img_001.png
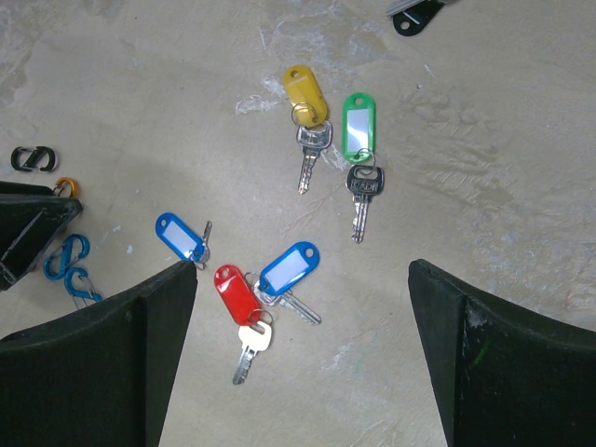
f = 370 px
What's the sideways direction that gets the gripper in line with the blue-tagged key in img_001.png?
Left.

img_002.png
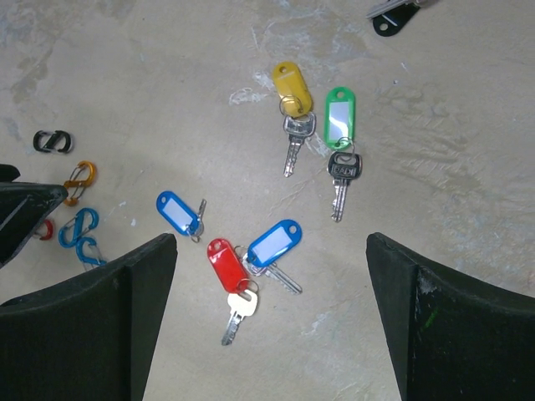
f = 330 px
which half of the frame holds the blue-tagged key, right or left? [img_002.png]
Left.

